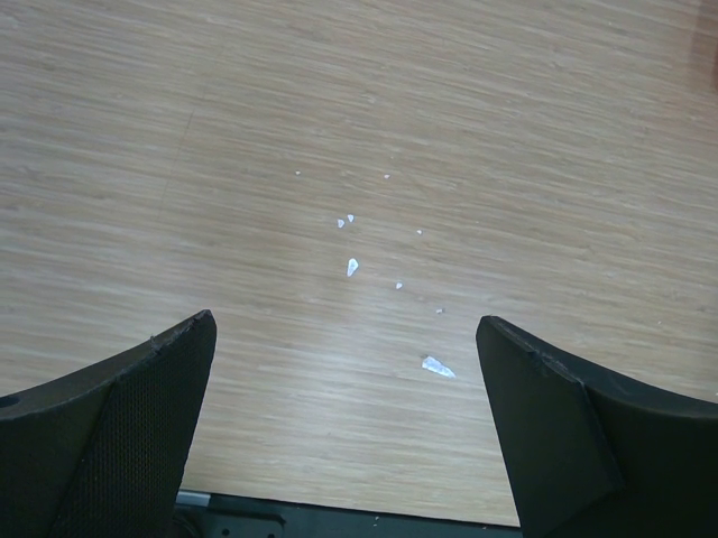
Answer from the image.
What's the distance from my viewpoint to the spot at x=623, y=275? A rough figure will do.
17 inches

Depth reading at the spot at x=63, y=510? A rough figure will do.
3 inches

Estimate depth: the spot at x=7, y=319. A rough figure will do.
14 inches

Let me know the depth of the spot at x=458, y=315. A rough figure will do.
16 inches

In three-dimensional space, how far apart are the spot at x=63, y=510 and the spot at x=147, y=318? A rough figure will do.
13 inches

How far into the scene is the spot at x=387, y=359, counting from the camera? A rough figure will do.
16 inches

